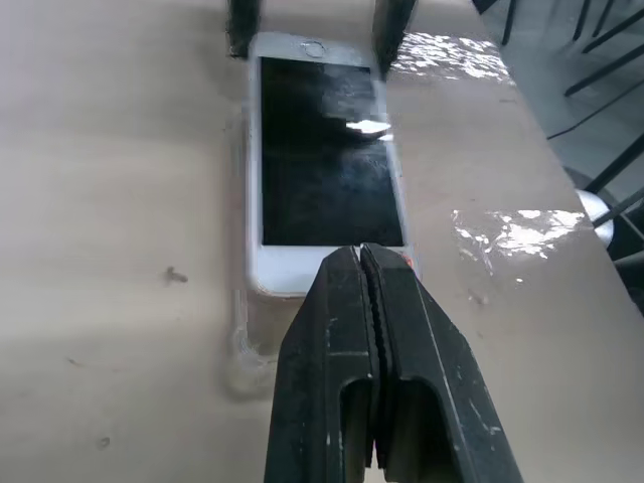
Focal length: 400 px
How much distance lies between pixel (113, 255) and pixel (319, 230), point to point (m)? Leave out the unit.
0.070
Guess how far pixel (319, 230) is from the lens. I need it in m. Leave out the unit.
0.136
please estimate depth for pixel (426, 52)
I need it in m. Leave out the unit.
0.228
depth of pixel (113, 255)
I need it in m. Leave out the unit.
0.132
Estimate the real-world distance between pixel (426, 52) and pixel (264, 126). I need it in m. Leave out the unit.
0.131
